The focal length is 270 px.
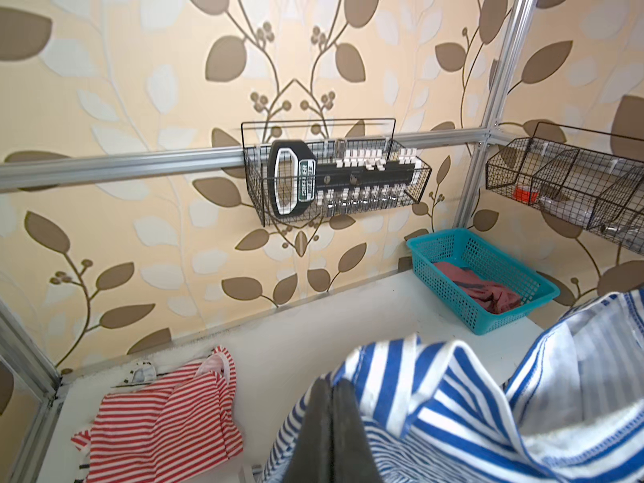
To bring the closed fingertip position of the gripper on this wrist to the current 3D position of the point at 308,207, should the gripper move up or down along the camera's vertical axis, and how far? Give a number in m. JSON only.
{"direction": "up", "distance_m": 0.110}

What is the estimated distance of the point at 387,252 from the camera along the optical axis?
889 millimetres

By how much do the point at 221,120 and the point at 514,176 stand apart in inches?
29.81

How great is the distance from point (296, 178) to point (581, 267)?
74.8 centimetres

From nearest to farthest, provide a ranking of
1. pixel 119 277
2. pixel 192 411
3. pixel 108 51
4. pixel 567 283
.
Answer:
pixel 108 51
pixel 192 411
pixel 119 277
pixel 567 283

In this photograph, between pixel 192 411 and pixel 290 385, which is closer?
pixel 192 411

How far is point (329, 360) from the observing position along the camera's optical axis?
0.636 metres

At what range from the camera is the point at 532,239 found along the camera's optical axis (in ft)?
2.474

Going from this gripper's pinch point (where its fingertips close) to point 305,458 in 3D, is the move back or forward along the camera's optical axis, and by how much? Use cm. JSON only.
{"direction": "back", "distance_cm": 3.3}

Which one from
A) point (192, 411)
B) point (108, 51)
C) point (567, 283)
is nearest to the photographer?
point (108, 51)

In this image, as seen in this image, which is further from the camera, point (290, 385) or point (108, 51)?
point (290, 385)

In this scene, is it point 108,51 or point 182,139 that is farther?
point 182,139

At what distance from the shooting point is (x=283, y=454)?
5.10 inches

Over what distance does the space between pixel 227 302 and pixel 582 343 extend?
2.285ft

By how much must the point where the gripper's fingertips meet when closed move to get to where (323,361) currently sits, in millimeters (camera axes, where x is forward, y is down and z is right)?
(542, 214, 1)

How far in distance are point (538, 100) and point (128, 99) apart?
0.911 metres

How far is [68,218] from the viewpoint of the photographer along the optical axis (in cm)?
50.8

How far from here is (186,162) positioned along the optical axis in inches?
20.57

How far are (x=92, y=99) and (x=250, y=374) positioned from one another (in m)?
0.559

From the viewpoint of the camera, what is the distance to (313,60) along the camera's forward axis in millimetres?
539

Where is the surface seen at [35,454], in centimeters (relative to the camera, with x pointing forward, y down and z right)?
(51.3, 36.4, -52.3)

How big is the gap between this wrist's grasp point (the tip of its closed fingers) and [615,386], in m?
0.232

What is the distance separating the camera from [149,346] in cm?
69.2

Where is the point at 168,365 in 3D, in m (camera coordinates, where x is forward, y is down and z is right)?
(0.633, 0.266, -0.351)

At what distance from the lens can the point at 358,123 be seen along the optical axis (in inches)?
25.03

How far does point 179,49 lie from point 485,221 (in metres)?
0.930

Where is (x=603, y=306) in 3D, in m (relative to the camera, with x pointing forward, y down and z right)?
(0.214, 0.051, 0.236)
